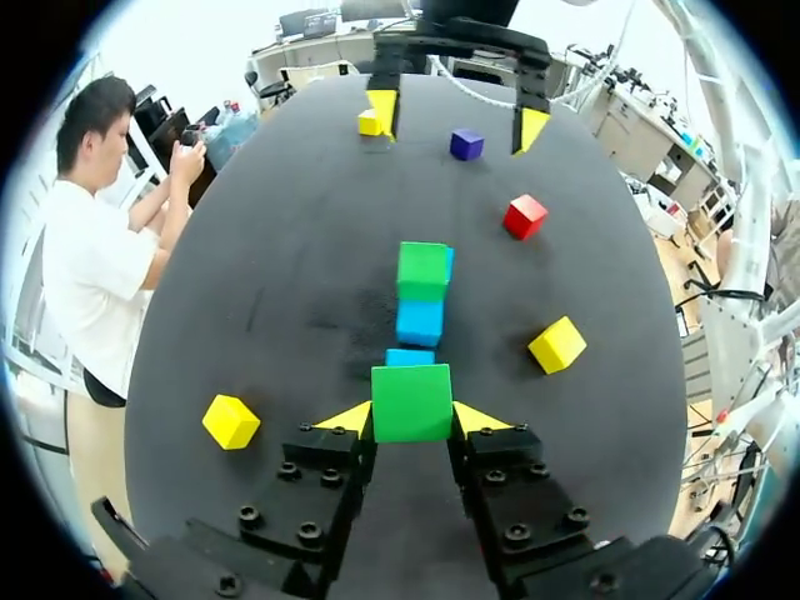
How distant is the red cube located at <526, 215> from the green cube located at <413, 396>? 20.5 cm
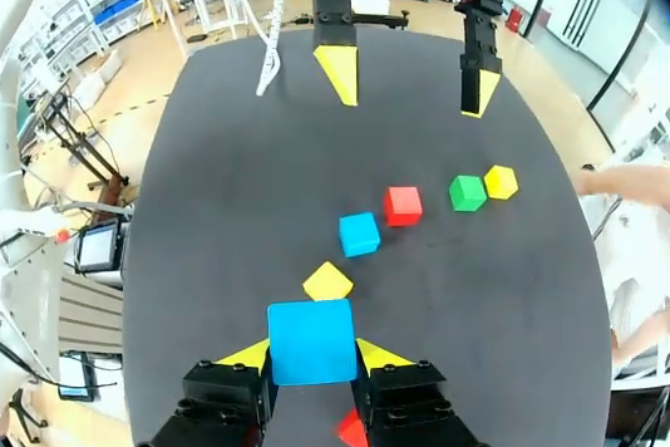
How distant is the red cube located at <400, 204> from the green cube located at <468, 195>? 8.2 cm
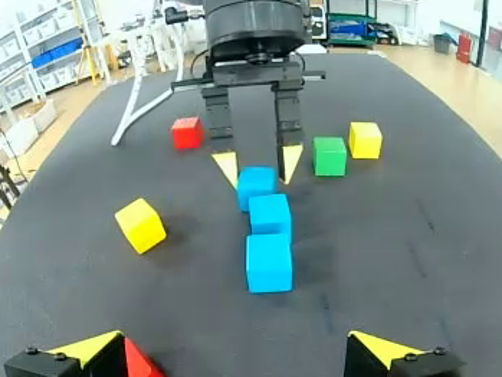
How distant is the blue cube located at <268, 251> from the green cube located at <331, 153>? 13.4 cm
